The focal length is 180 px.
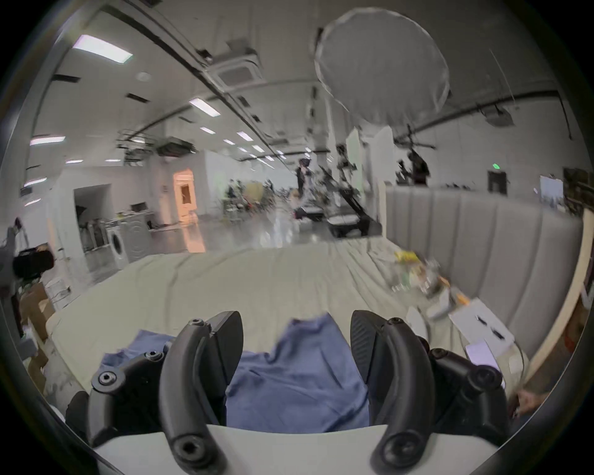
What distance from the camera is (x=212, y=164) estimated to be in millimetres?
6424

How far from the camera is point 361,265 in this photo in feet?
2.514

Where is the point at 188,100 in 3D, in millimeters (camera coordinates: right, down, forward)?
(-3779, -4741, 4062)

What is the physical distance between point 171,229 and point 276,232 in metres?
4.417

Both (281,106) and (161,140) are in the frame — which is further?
(281,106)

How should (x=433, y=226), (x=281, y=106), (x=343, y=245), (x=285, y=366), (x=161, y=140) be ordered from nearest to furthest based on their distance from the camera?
(x=285, y=366) < (x=433, y=226) < (x=343, y=245) < (x=161, y=140) < (x=281, y=106)

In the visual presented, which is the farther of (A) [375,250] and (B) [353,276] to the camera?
(A) [375,250]

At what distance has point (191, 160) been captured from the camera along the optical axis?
241.53 inches

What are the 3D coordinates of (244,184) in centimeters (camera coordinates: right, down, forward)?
(-214.3, -217.7, 677.7)

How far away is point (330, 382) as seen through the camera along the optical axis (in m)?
0.276

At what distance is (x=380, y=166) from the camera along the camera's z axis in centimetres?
285.8

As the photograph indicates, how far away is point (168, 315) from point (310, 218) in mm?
3728

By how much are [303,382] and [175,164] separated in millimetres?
8713

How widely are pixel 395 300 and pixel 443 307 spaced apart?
0.548ft

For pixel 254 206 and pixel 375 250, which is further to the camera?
pixel 254 206

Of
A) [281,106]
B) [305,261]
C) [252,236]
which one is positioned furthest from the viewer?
[281,106]

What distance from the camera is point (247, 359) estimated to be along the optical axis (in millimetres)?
344

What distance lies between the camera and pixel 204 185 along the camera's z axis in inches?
252.86

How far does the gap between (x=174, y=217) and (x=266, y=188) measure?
14.285 ft

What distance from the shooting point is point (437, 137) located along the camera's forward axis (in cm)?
488.7

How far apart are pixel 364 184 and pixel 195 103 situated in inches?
179.49

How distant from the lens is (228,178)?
22.542 feet

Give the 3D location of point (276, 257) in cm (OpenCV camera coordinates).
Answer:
(-11.6, 10.9, 97.4)
